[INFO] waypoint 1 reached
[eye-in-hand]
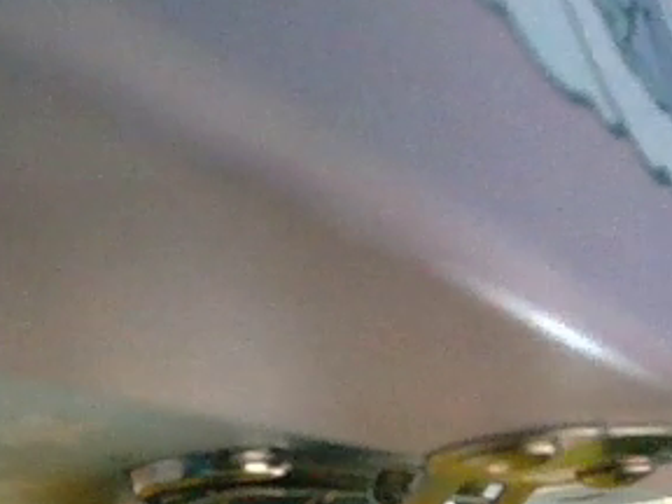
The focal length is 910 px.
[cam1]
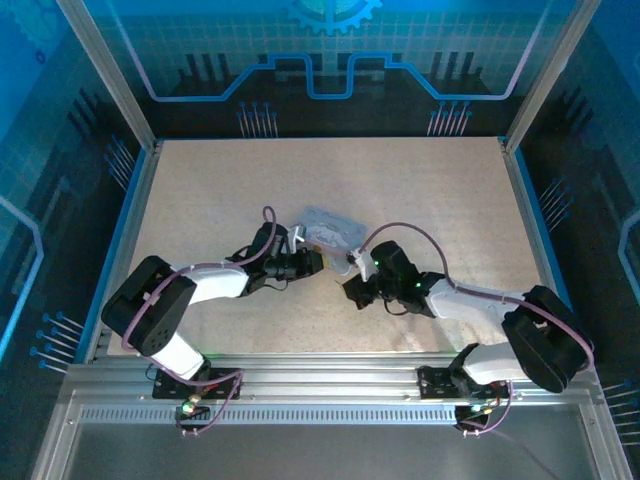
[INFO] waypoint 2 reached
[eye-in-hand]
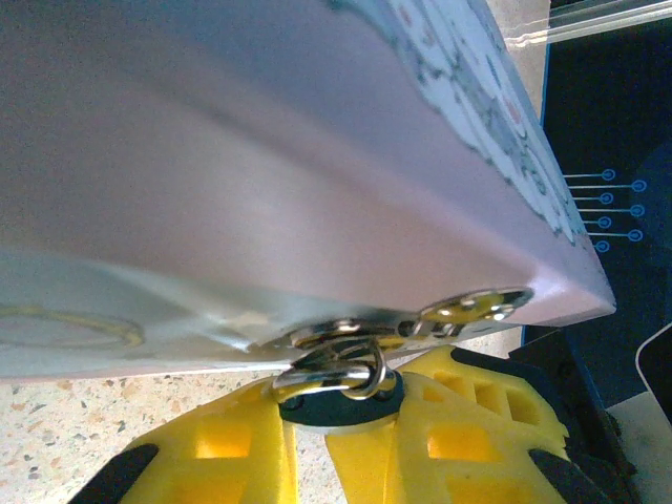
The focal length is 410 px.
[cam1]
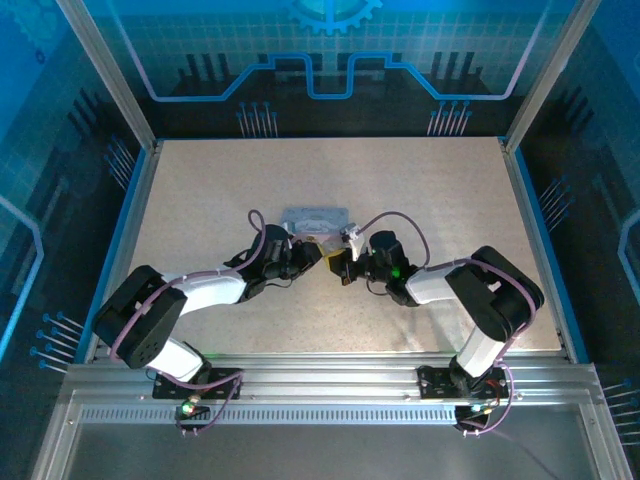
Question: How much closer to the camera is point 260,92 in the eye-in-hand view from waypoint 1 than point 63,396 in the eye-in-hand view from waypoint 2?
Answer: 0.079 m

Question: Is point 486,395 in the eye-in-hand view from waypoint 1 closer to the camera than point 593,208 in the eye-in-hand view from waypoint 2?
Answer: yep

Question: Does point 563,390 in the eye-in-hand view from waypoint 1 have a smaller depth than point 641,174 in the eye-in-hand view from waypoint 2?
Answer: yep

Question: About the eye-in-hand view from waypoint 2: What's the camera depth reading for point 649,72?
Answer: 0.605 m

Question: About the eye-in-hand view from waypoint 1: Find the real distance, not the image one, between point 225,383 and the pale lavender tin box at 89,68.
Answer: 0.031 m

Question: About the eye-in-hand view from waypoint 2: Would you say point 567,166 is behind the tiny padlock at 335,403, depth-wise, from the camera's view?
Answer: yep

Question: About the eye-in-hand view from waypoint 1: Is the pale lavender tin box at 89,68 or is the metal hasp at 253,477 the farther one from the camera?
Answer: the metal hasp

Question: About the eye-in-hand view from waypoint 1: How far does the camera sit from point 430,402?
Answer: 0.069 m

